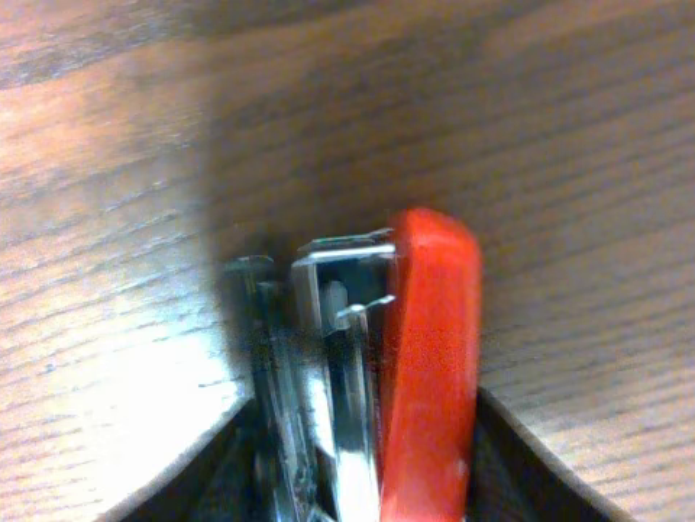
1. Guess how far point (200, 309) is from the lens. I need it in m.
0.094 m from the camera.
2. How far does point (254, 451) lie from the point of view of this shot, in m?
I'd say 0.069 m.
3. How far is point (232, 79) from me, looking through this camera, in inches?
Around 3.1 in.
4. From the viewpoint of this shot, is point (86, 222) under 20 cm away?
yes
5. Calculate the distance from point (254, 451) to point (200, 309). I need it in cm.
About 3.5 cm.
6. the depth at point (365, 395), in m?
Roughly 0.079 m.
